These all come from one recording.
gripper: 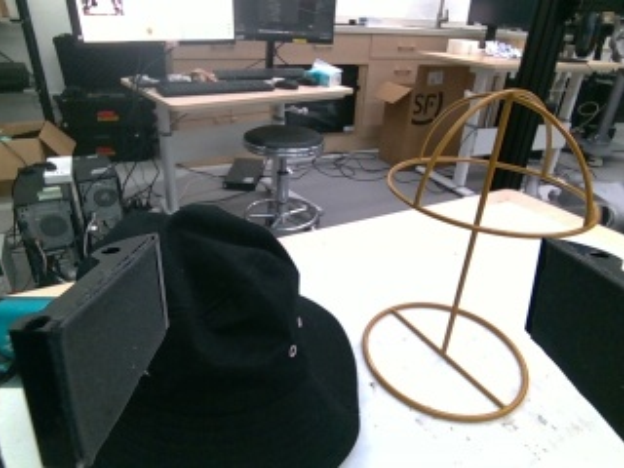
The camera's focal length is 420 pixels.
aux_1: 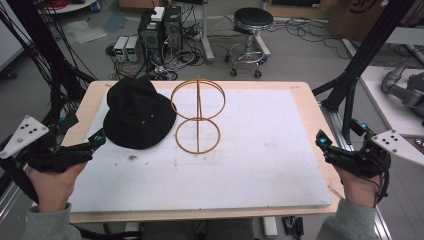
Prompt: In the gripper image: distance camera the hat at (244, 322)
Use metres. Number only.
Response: 0.29

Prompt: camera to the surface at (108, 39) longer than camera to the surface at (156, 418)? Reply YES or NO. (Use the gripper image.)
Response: YES

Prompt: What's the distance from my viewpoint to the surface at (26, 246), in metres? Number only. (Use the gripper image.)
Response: 1.39

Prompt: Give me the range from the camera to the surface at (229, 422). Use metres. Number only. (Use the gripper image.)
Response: 0.28

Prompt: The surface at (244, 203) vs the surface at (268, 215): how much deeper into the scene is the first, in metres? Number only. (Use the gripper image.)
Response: 0.31

